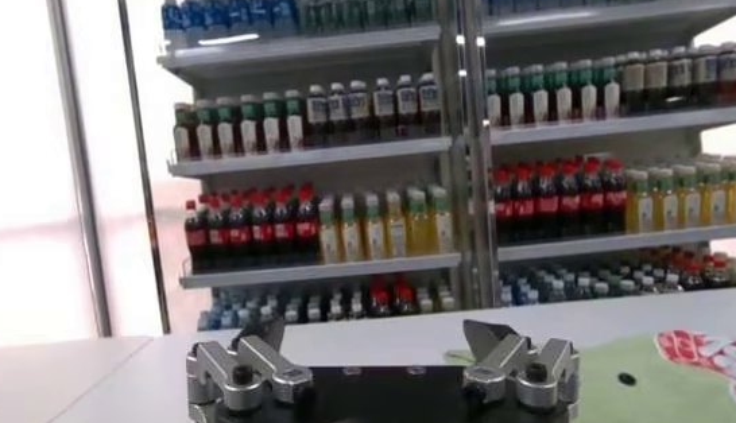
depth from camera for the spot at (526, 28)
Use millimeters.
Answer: It's 1384 mm away.
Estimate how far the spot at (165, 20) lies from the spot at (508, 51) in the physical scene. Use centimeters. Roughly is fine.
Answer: Roughly 115 cm in a straight line.
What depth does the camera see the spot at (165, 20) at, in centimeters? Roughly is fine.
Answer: About 135 cm from the camera.
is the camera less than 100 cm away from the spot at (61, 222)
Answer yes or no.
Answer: no
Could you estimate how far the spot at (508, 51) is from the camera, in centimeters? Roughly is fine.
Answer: Its depth is about 160 cm.
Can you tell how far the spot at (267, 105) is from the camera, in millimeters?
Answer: Roughly 1362 mm from the viewpoint.
